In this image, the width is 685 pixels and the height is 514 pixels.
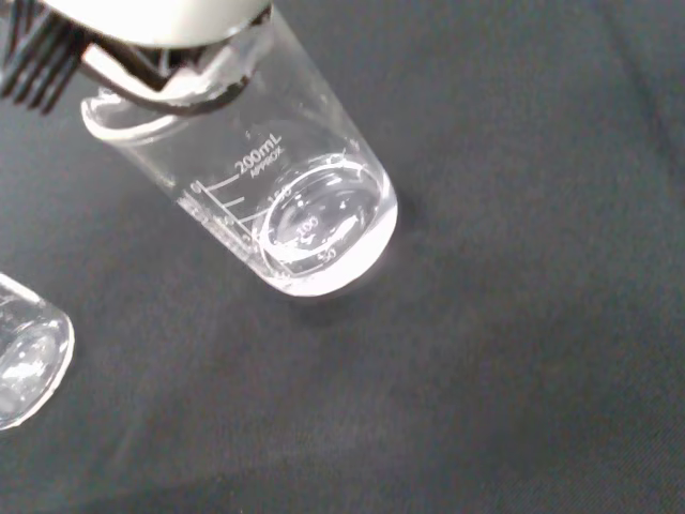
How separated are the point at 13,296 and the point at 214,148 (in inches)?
6.19

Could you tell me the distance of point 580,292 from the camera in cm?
19.9

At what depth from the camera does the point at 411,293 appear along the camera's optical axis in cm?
22.8

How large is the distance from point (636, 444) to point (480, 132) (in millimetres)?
131

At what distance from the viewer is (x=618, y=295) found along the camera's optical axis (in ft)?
0.63

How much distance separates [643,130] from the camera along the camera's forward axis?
220 mm

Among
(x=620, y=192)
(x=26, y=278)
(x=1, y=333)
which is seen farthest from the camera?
(x=26, y=278)

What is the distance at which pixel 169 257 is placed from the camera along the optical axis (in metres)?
0.31

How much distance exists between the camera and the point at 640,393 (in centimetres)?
17.5

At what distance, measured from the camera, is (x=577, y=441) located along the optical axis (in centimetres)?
17.6

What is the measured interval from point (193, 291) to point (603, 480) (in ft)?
0.59

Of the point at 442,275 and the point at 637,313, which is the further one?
the point at 442,275

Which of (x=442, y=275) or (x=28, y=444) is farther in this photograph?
(x=28, y=444)

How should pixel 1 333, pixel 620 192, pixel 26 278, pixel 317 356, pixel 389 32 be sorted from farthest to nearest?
pixel 26 278, pixel 389 32, pixel 1 333, pixel 317 356, pixel 620 192

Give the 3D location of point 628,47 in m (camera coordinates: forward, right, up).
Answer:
(0.243, 0.104, 0.078)

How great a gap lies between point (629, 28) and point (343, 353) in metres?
0.16

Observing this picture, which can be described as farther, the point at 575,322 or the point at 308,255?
the point at 308,255

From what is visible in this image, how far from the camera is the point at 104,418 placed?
0.27 m

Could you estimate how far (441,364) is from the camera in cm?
20.8

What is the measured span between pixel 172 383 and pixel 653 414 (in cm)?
17.3

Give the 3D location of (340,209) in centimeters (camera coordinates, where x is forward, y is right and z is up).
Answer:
(22.2, -0.2, 1.7)

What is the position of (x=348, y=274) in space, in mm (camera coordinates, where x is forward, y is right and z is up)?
(238, 1, -6)

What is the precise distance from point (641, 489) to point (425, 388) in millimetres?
66
